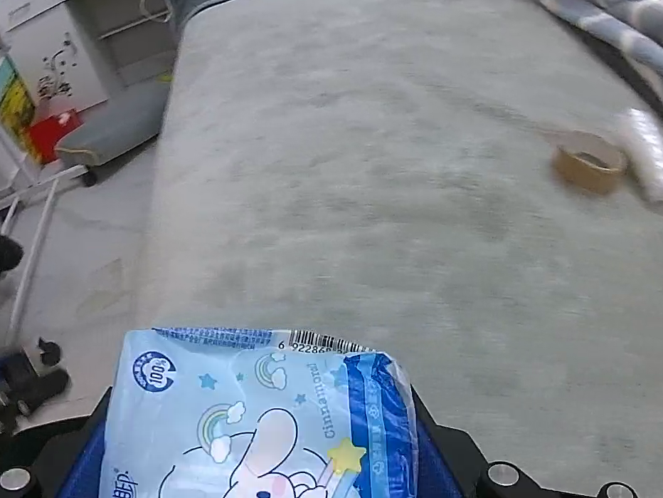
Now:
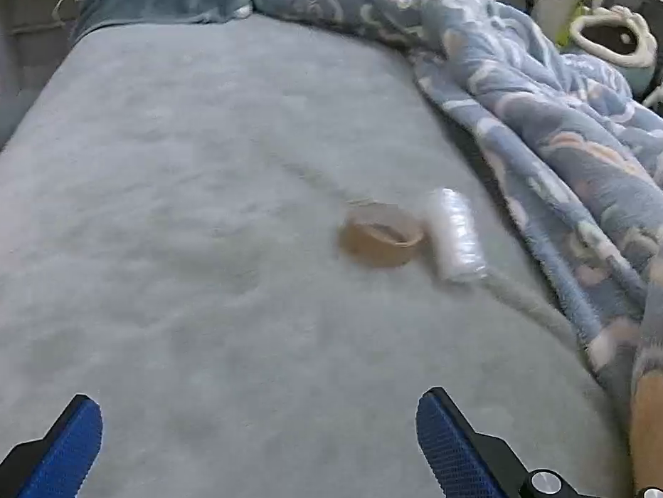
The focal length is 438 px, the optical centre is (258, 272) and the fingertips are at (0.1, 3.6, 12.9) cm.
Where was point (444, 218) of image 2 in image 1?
[639, 139]
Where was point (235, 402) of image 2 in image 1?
[526, 350]
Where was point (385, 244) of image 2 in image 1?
[597, 172]
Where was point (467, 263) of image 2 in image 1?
out of view
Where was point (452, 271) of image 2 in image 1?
[657, 190]
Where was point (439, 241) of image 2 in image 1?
[640, 163]
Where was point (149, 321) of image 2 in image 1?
[420, 284]
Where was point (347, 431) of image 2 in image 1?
[619, 360]
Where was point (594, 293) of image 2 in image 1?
out of view
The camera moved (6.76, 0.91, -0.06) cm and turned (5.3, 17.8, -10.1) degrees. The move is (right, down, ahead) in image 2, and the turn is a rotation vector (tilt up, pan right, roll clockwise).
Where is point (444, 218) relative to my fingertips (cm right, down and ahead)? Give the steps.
Match in image 1: (639, 139)
Lens distortion: too large to triangulate
Depth by eye ≈ 27.7 cm
Right of the camera ≈ 12.7 cm
Down from the camera ≈ -3.7 cm
Offset = (right, down, depth) - fingertips = (12.7, -3.7, 27.7) - (0.1, 3.6, 12.9) = (12.6, -7.3, 14.8) cm
Between the fingers? no
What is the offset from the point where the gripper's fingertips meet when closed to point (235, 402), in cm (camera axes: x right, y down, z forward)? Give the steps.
Match in image 1: (526, 350)
Lens distortion: too large to triangulate
Depth by eye ≈ 19.9 cm
Right of the camera ≈ -1.1 cm
Down from the camera ≈ 6.1 cm
Offset = (right, down, depth) - fingertips = (-1.1, 6.1, 19.9) - (0.1, 3.6, 12.9) = (-1.2, 2.5, 7.0) cm
Between the fingers? no
